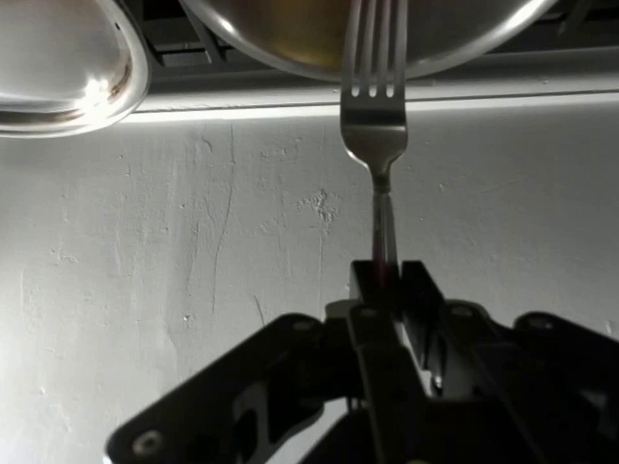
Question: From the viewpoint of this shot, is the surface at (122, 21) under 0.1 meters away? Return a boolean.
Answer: False

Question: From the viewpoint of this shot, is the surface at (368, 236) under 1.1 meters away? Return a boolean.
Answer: True

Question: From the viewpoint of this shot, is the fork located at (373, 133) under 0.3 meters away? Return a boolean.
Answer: True

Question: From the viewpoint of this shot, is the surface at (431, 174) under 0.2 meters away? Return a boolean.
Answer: False

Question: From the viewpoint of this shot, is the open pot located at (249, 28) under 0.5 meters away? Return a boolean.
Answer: True

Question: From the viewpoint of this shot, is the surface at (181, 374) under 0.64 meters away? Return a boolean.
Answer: True

